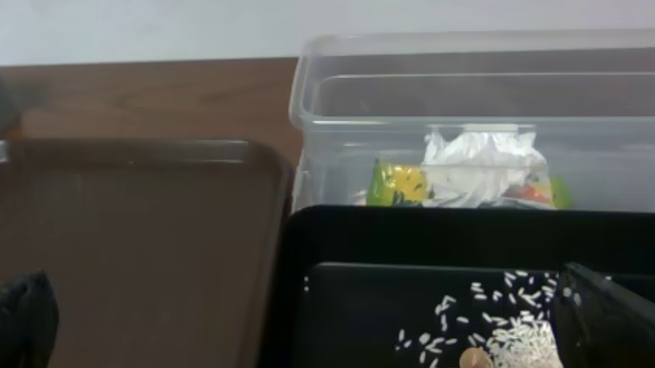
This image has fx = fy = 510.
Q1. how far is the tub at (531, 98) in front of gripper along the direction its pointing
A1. Around 29.0 cm.

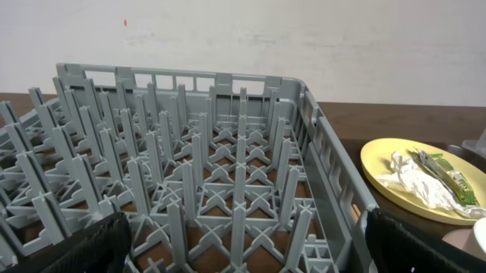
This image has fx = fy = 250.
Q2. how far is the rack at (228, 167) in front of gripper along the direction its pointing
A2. Around 22.9 cm.

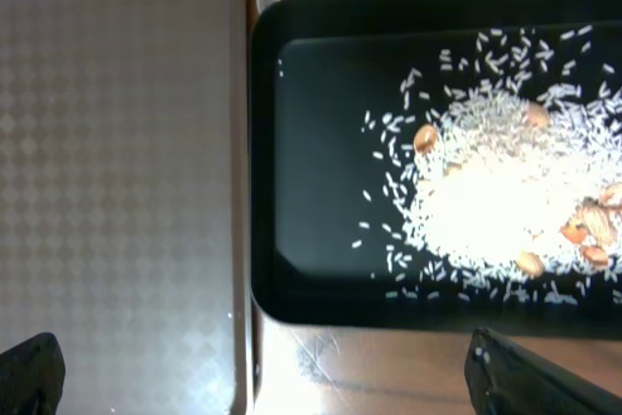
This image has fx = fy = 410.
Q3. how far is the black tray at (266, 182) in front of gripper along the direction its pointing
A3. Around 18.2 cm.

